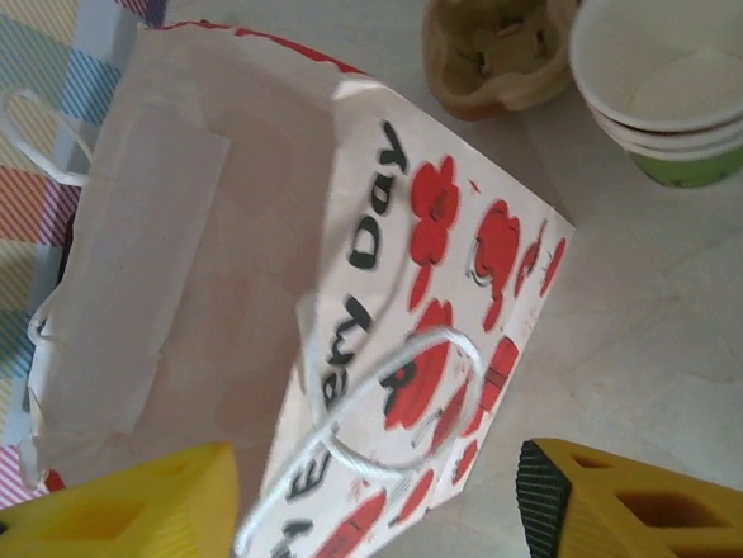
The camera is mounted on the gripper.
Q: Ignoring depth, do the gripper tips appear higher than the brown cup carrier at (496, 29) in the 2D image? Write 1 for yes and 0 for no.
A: 0
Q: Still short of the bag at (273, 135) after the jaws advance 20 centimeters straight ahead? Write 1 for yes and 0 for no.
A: 0
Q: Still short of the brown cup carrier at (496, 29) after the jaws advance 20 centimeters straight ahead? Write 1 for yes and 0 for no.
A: 1
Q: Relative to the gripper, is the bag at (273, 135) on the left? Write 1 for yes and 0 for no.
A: 1
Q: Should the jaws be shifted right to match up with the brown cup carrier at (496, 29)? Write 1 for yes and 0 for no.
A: 1
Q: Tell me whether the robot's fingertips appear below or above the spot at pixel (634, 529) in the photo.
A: above
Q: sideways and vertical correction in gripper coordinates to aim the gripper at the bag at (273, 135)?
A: left: 3.2 centimeters, then up: 4.5 centimeters
